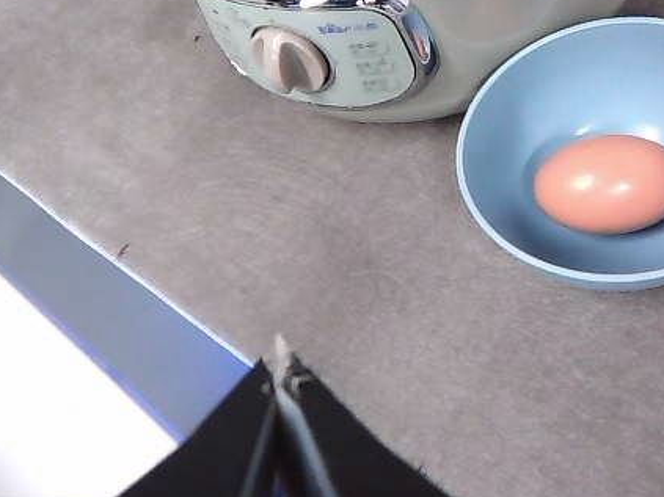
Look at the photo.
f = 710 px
Input: Using depth, how far is pixel (302, 13) from pixel (510, 353)? Reply in plain English.
Output: Pixel (510, 353) lies at a distance from pixel (302, 13) of about 175 millimeters.
Input: Using depth, how far is pixel (628, 438) from pixel (528, 146)? Reply in plain English.
Output: Pixel (528, 146) lies at a distance from pixel (628, 438) of about 135 millimeters.
Input: Using depth, how far is pixel (476, 82) from pixel (459, 44)? Reply in plain English.
Output: Pixel (459, 44) lies at a distance from pixel (476, 82) of about 30 millimeters.
Input: What's the depth to pixel (510, 353)? Reply in plain English.
Output: The estimated depth of pixel (510, 353) from the camera is 323 millimeters.
Input: Depth-wise, which is further back, pixel (528, 146) or pixel (628, 438)? Reply in plain English.
Output: In this photo, of pixel (528, 146) and pixel (628, 438), the more distant one is pixel (528, 146).
